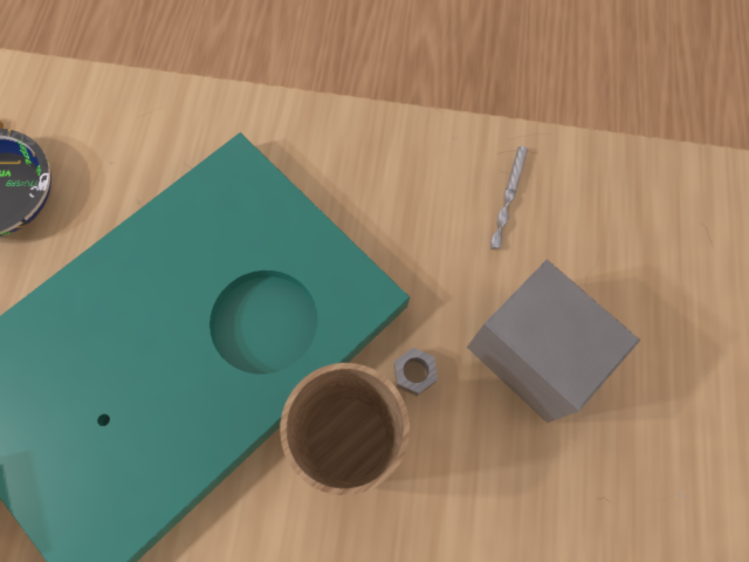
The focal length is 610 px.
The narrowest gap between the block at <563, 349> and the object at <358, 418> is 50 mm.
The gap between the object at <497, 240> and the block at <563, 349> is 24 mm.
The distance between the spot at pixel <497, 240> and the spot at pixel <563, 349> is 82 mm.
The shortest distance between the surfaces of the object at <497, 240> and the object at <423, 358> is 69 mm.
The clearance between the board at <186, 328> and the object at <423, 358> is 16 mm.
